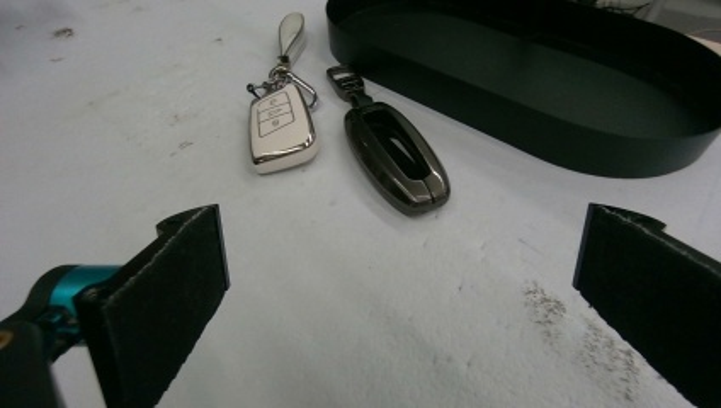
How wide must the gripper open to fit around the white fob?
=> about 38 mm
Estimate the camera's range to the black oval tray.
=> about 271 mm
